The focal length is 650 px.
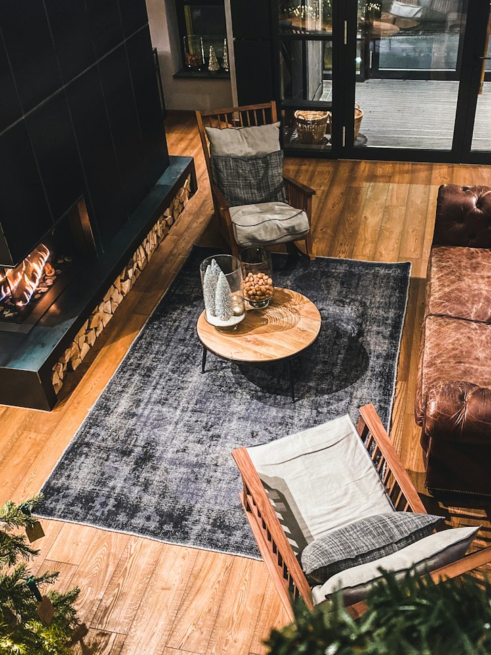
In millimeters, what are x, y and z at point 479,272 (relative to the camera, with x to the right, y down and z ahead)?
(1343, -313, 3655)

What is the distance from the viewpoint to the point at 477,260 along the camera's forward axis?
375cm

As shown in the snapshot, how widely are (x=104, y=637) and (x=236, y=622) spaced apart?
1.72 feet

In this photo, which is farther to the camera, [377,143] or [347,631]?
[377,143]

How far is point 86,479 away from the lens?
3284 mm

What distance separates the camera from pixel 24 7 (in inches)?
127

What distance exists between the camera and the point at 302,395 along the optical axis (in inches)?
144

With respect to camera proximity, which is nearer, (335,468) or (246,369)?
(335,468)

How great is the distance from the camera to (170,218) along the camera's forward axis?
518cm

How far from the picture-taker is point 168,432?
11.5ft

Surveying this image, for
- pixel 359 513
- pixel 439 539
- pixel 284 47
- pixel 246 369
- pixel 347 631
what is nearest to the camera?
pixel 347 631

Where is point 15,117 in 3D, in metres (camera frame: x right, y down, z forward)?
(-1.13, -1.03, 3.25)

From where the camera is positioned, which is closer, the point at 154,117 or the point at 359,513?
the point at 359,513

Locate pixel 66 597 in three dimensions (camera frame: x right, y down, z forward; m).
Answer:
(-0.68, 1.03, 2.52)

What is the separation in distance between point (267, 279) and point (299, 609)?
3.06 meters

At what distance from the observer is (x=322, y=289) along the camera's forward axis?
446 cm

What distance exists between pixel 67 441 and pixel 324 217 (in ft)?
9.28

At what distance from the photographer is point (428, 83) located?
18.4ft

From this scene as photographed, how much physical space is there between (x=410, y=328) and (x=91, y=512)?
2.19 meters

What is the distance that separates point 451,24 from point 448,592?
5.66m

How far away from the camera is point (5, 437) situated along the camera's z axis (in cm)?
355

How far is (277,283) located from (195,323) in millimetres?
655

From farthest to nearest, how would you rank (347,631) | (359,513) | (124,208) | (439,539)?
(124,208), (359,513), (439,539), (347,631)
